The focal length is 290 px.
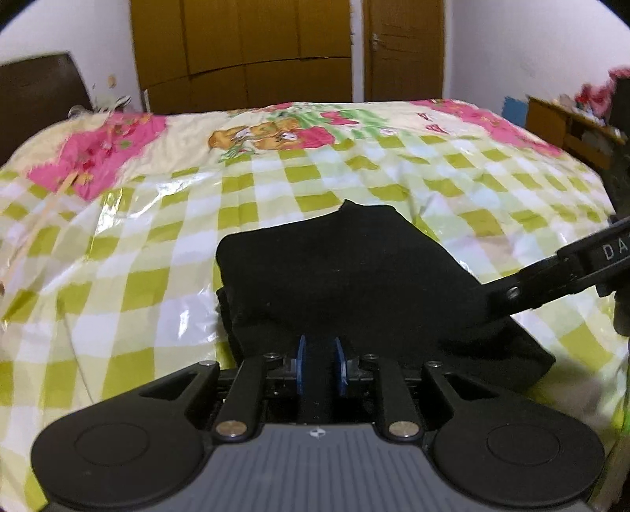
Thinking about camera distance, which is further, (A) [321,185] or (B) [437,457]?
(A) [321,185]

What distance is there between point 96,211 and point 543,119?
193.1 cm

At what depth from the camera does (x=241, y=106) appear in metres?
2.018

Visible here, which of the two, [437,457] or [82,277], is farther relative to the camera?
[82,277]

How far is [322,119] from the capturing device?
0.775m

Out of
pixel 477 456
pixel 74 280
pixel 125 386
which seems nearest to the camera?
pixel 477 456

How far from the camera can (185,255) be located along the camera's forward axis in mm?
318

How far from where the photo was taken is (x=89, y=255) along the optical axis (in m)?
0.317

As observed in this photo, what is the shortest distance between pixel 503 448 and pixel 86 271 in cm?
41.9

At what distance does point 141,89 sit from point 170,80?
0.946 feet

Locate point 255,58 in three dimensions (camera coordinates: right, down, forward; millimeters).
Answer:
(-478, -1620, 1782)

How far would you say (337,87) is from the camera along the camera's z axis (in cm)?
202.0

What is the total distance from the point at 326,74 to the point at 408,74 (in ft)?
3.521

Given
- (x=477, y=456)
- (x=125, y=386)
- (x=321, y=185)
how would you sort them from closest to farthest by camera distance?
(x=477, y=456) → (x=125, y=386) → (x=321, y=185)

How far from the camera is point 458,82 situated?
232.2 cm

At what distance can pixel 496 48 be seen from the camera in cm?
163.2

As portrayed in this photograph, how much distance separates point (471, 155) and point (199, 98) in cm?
219.4

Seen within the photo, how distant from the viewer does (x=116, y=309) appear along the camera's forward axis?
25.4 cm

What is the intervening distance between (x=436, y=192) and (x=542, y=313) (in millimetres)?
236

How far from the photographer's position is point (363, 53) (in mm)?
2268

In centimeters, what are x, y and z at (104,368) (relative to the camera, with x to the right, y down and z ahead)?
(-19.2, 8.7, 20.3)

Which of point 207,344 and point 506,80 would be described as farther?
point 506,80

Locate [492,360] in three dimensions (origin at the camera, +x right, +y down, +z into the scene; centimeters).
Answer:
(10.7, 5.5, 15.2)
